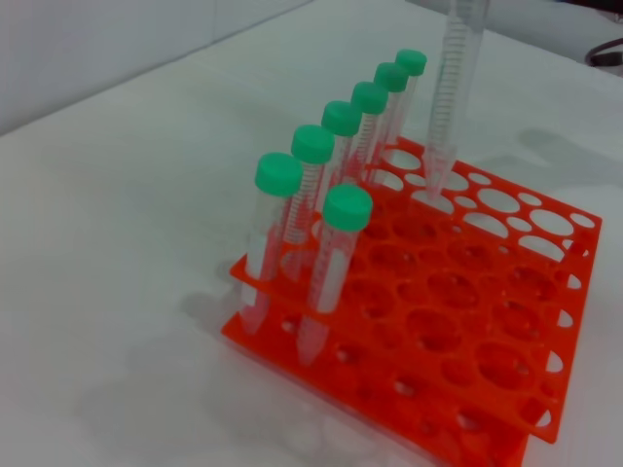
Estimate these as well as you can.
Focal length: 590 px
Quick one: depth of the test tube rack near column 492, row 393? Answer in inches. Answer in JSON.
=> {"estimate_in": 10.7}
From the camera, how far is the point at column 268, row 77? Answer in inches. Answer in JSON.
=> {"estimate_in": 23.5}
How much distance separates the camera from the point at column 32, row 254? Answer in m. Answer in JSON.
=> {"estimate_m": 0.349}
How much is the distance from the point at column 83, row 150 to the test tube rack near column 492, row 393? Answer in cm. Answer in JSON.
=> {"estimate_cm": 32.8}
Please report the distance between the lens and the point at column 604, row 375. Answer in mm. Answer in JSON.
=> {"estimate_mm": 363}
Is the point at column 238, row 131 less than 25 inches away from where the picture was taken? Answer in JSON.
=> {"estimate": true}
